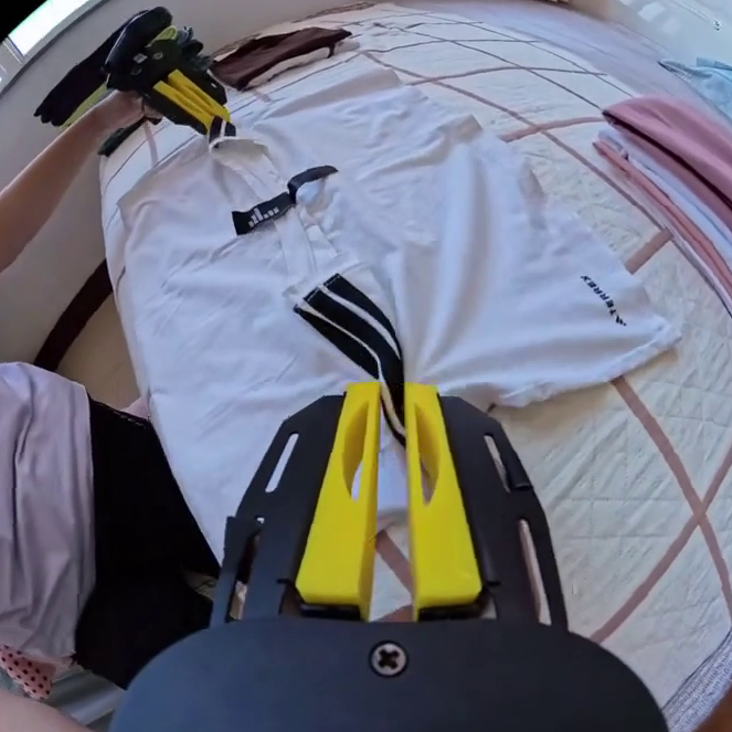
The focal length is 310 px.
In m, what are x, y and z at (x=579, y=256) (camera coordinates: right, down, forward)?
(0.212, -0.123, 0.265)

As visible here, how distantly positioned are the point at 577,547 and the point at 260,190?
0.51 m

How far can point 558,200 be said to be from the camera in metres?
0.29

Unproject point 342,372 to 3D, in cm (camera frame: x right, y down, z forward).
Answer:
(-2.0, 0.5, 26.2)

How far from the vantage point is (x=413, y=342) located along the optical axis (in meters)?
0.26

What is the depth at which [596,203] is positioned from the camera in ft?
0.95

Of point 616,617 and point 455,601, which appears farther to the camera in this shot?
point 616,617

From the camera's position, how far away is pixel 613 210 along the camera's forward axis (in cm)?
28.3

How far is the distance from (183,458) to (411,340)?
252 mm

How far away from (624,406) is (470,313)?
16.1cm

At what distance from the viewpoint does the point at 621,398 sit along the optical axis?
21.3 cm

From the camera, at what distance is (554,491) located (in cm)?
19.7

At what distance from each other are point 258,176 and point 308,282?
0.22 metres

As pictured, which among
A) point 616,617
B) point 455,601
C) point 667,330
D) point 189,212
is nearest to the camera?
point 455,601

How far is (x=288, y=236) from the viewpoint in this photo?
0.33 m

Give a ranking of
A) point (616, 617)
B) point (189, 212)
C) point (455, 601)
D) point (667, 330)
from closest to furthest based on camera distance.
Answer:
point (455, 601) < point (616, 617) < point (667, 330) < point (189, 212)

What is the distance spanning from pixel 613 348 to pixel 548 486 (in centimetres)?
14.4

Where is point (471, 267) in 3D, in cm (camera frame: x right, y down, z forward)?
(9.6, -9.5, 27.6)

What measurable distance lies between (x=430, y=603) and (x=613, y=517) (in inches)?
9.39

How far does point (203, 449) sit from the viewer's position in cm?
27.6

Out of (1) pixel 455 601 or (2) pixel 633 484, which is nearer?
(1) pixel 455 601

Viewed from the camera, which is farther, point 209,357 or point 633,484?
point 209,357

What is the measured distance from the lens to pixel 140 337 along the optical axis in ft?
1.10
